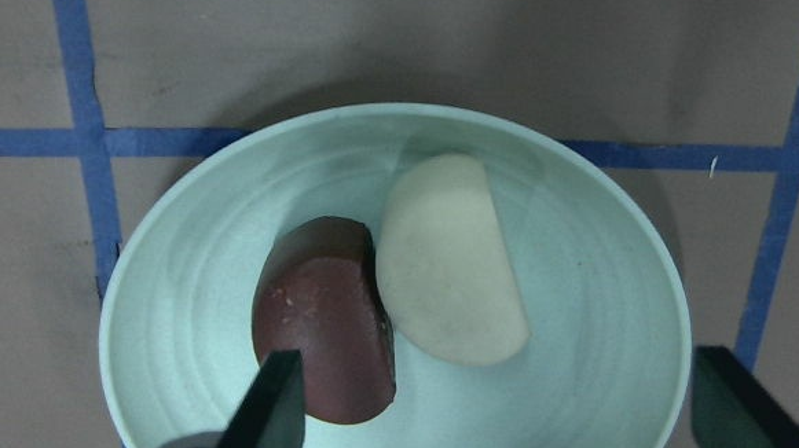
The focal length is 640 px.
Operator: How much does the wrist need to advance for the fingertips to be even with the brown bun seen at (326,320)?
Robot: Still 2.9cm.
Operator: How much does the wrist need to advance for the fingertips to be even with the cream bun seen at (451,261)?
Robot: Still 2.5cm.
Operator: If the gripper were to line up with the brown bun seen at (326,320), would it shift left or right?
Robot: Hmm, left.
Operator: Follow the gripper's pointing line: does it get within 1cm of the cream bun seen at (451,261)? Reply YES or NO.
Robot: NO
